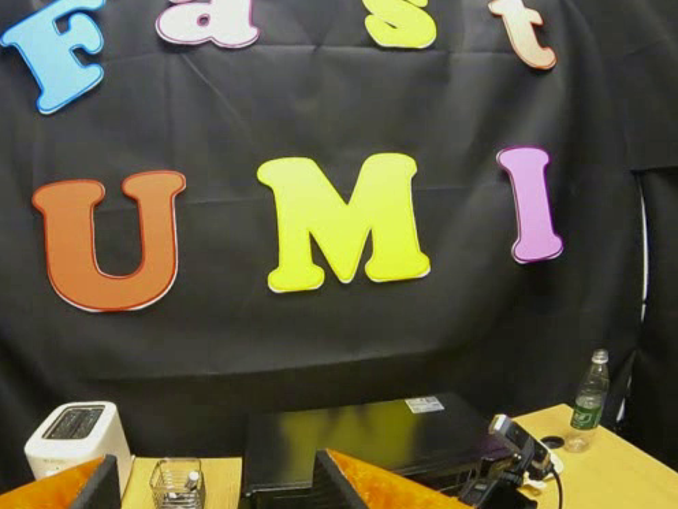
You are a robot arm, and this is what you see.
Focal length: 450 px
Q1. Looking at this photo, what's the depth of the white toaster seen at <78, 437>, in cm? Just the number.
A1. 47.2

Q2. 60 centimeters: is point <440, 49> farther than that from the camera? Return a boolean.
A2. true

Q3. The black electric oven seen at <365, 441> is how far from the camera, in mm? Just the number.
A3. 477

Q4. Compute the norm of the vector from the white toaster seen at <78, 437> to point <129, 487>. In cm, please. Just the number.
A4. 17.2

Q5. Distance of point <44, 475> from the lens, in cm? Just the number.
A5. 41.6

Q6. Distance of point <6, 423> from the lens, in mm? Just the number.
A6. 645

